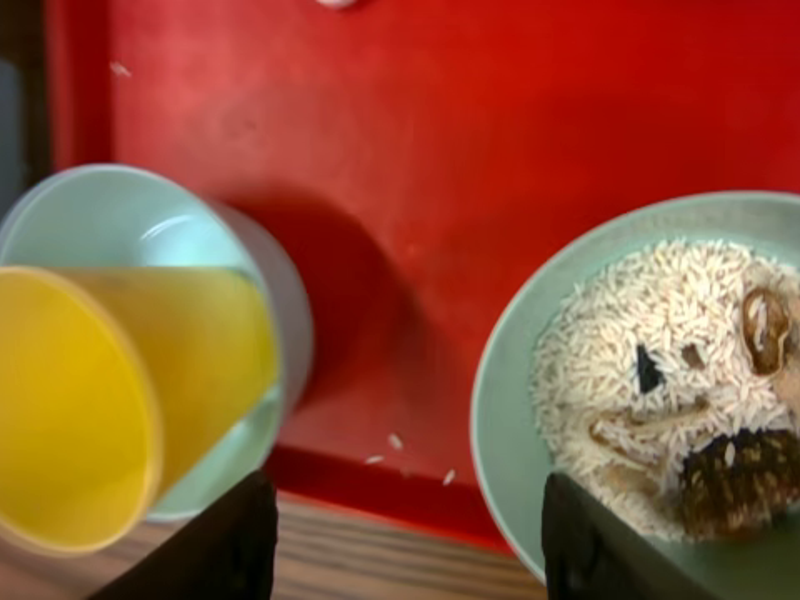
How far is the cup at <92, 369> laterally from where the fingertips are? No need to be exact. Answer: left by 10 cm
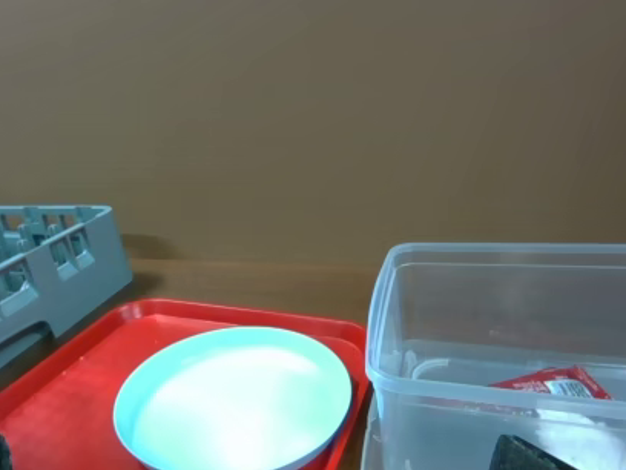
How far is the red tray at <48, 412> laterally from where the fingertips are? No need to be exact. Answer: left by 17 cm
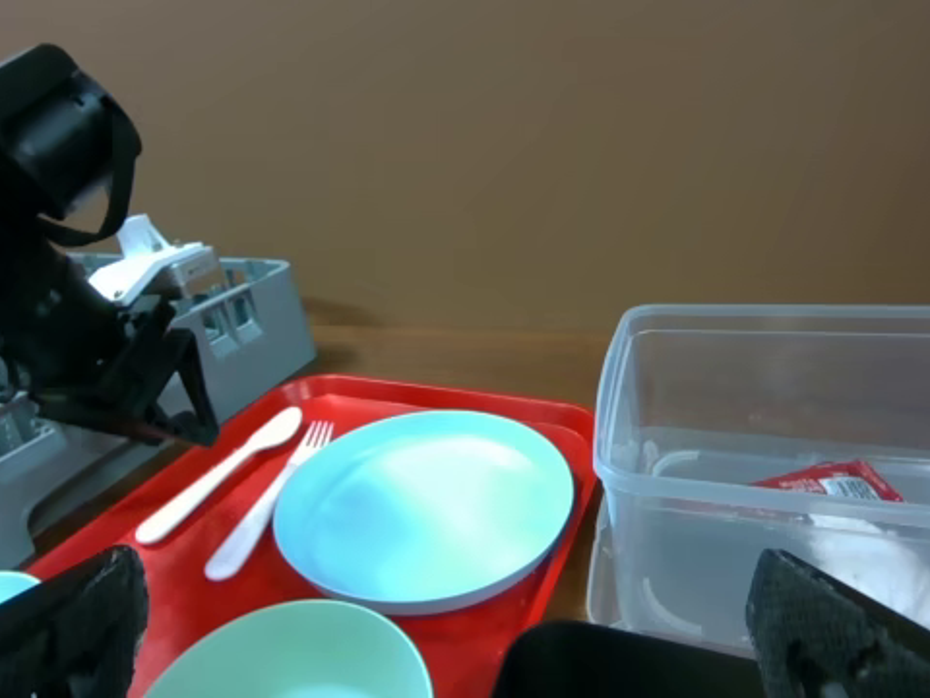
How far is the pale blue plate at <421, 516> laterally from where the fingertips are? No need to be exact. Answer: left by 2 cm
